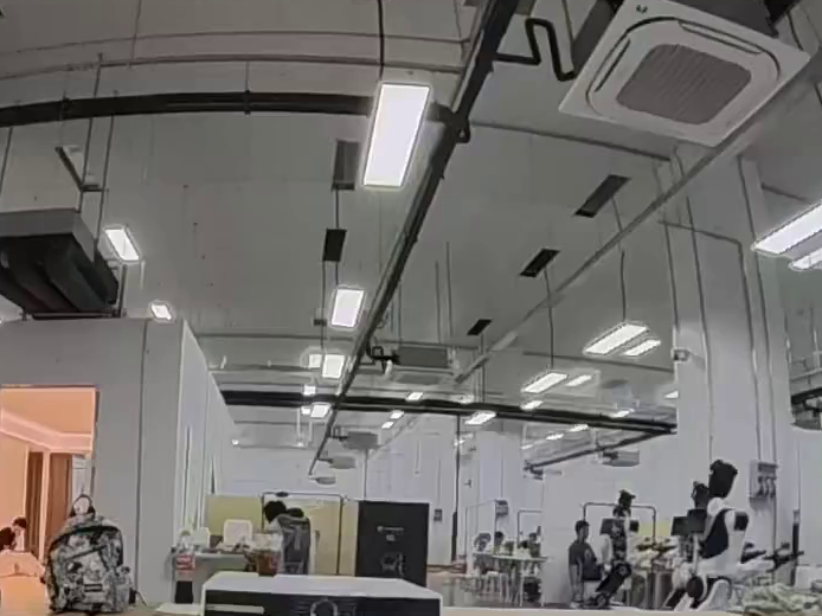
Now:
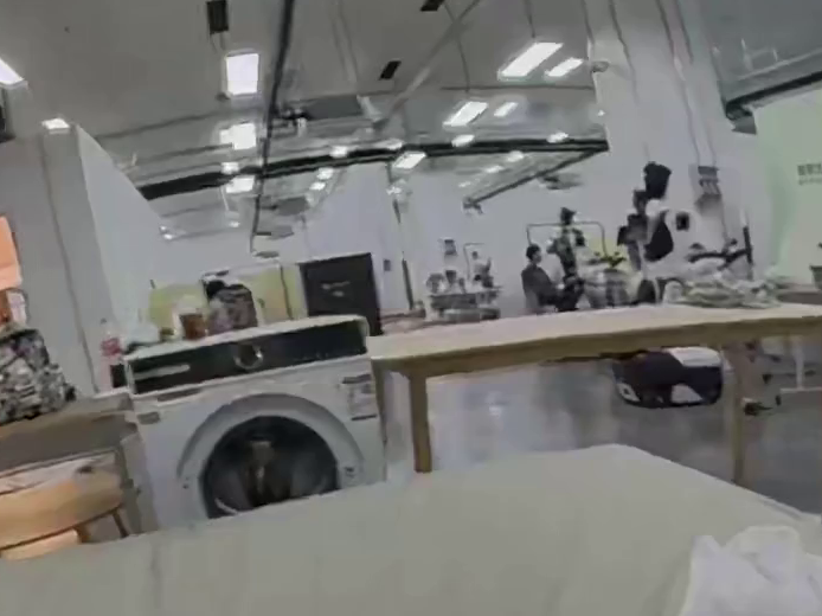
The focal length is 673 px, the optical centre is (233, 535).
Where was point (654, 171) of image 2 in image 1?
[721, 469]
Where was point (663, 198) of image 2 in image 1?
[726, 497]
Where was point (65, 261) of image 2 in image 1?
[140, 446]
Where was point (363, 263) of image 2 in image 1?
[419, 512]
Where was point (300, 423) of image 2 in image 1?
out of view
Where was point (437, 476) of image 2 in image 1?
out of view
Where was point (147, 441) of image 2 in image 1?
out of view
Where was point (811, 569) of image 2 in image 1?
out of view
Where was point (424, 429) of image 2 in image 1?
out of view
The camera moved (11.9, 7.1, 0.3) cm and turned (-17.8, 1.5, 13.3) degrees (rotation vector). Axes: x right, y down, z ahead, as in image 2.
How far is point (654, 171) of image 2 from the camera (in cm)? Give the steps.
Match in image 1: (721, 469)
Lens distortion: too large to triangulate
Depth by eye ≈ 334.5 cm
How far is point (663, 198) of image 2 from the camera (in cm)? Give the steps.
Match in image 1: (726, 497)
Lens distortion: too large to triangulate
Depth by eye ≈ 336.9 cm
